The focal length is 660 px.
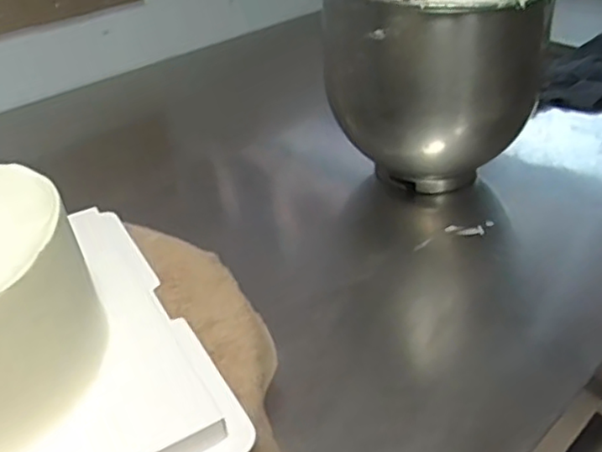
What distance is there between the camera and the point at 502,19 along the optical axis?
559 mm

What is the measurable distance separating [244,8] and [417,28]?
1.983 ft

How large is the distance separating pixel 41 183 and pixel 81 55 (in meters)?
0.694

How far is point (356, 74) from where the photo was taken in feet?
1.938

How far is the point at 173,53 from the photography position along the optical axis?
3.453ft

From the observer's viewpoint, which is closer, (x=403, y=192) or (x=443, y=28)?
(x=443, y=28)

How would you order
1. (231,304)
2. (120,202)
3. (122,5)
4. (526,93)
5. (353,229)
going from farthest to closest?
(120,202), (122,5), (353,229), (526,93), (231,304)

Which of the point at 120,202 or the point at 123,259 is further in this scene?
the point at 120,202

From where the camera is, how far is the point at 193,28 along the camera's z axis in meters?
1.053

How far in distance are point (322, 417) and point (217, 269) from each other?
0.124 m

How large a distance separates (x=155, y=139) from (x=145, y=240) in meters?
0.677

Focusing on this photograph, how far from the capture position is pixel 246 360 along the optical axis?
0.360m

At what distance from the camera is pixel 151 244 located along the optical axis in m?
0.448

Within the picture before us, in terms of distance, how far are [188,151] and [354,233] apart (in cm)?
44.5

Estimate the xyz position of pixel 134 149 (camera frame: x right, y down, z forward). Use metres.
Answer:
(-0.270, -0.127, 1.083)

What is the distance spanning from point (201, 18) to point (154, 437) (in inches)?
34.25

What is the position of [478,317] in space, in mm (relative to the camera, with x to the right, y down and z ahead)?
(182, 93, 670)

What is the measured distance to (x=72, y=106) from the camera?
1002 mm

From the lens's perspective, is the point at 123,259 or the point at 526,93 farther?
the point at 526,93

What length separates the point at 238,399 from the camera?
334 mm

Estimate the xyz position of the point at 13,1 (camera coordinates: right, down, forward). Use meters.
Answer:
(-0.371, -0.293, 0.859)

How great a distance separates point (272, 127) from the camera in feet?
3.661

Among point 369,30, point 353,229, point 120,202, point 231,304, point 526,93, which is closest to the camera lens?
point 231,304
